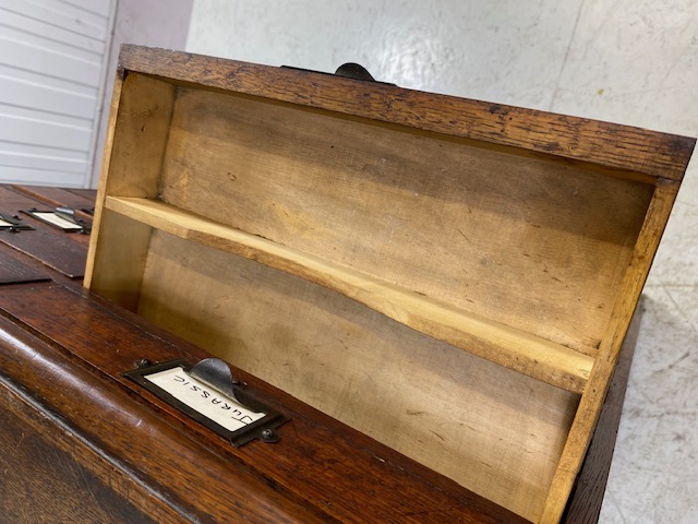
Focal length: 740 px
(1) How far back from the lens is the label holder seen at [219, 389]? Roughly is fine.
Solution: 38 cm
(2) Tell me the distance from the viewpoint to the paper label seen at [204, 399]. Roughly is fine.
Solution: 37 cm
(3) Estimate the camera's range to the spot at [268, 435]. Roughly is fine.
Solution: 36 cm
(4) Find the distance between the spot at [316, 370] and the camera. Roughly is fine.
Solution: 45 cm
